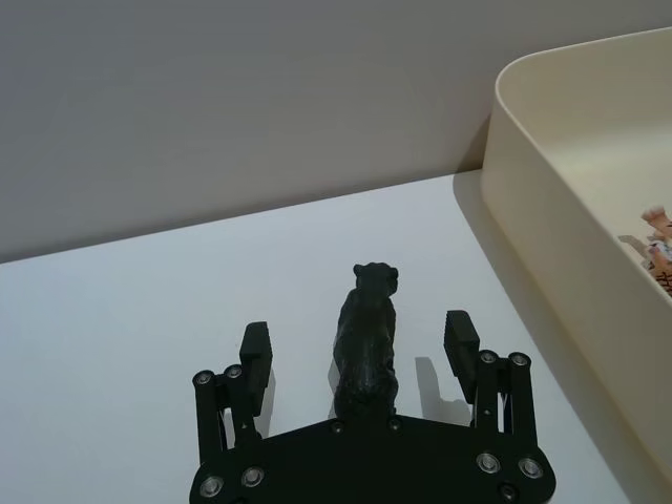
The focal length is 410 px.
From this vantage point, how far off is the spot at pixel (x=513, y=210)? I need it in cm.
Maybe 24.4cm.
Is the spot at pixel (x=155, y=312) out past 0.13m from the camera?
Yes.
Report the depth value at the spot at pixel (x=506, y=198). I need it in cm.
24.9cm.
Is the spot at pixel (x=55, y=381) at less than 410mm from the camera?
Yes.
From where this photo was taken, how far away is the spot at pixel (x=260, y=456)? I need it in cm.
Estimated at 11.9cm.
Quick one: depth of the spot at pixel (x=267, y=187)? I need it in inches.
I'd estimate 11.1in.
